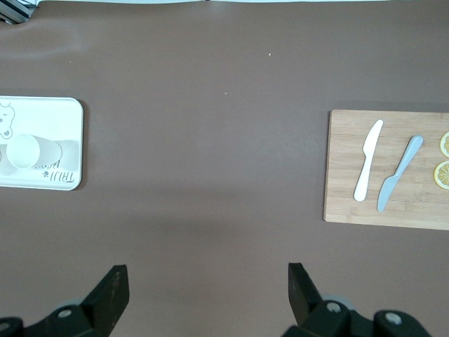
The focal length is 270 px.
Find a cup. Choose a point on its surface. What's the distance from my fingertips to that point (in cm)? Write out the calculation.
Where the fingertips would meet: at (208, 268), depth ≈ 16.4 cm
Cup: at (23, 151), depth ≈ 57.8 cm
Ahead = object depth - fingertip depth = 57.8 - 16.4 = 41.4 cm
Right of the fingertips ≈ -42.5 cm
Down from the fingertips ≈ -9.9 cm
Total distance = sqrt(ahead^2 + right^2 + down^2) = sqrt(41.4^2 + (-42.5)^2 + (-9.9)^2) = 60.2 cm
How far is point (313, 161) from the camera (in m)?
0.59
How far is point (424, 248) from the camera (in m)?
0.57
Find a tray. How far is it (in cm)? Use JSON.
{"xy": [71, 119], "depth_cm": 64.4}
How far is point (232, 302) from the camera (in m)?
0.62
